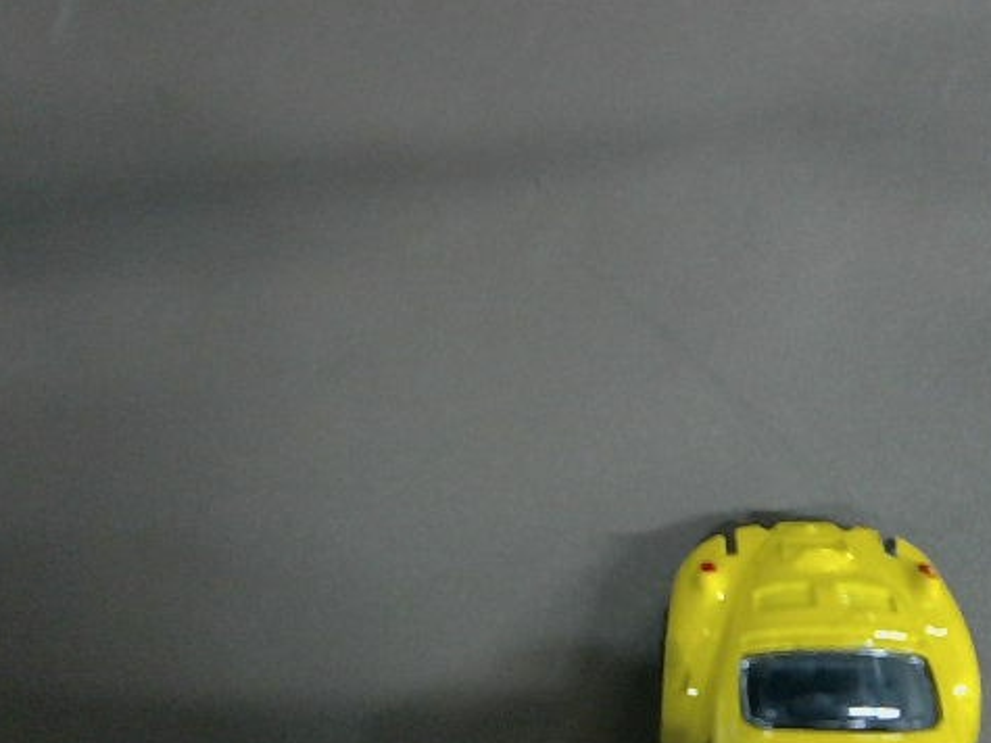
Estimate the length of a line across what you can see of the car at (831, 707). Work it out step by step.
Real size ≈ 4.4 cm
Edge pixels: (662, 707), (979, 707)
Apparent size = 979 - 662 = 317 px
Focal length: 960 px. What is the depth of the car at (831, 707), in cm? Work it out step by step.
Distance = focal length × real size / apparent size = 960 × 4.4 / 317 = 13.3 cm
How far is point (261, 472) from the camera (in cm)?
16.5
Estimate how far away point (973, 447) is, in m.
0.162
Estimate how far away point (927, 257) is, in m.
0.166
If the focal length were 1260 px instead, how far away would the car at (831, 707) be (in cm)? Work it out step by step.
Distance = focal length × real size / apparent size = 1260 × 4.4 / 317 = 17.5 cm
